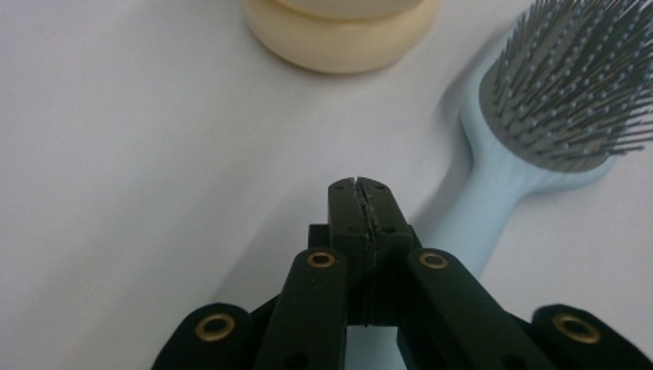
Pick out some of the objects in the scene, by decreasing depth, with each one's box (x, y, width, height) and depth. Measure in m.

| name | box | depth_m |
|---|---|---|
| cream round container | [242, 0, 198, 74] | 0.144 |
| light blue hairbrush | [420, 0, 233, 276] | 0.139 |

